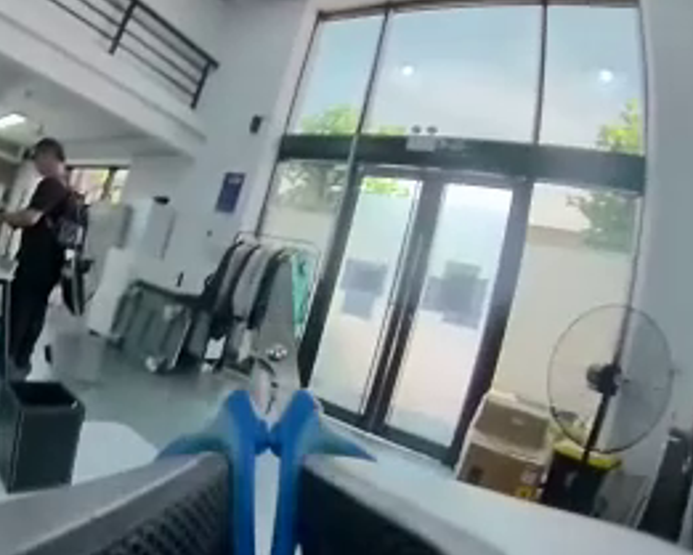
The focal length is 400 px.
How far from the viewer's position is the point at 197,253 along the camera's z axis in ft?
14.842

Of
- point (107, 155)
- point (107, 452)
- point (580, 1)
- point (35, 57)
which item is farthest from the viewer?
point (107, 155)

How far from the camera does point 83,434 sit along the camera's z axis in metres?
0.574

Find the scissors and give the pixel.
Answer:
(266, 428)

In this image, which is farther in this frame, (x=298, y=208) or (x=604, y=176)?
(x=298, y=208)

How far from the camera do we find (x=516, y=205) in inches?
139.38

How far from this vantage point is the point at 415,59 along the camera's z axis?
416.5 cm

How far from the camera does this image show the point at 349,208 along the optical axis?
4.198m

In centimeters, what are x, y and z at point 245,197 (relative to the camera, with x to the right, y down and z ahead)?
(-113.0, -91.1, 438.4)

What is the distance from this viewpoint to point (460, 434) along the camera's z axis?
3.424 m

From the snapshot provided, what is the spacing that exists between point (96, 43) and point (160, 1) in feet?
3.727

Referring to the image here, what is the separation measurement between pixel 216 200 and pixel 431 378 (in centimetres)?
310.0

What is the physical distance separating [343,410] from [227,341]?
1565 millimetres

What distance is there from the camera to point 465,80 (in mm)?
3902

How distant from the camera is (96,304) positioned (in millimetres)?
4338

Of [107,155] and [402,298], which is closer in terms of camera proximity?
[402,298]

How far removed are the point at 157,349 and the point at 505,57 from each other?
4.691 metres

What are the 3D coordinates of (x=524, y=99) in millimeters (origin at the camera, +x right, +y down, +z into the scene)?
(1763, -1675, 3631)
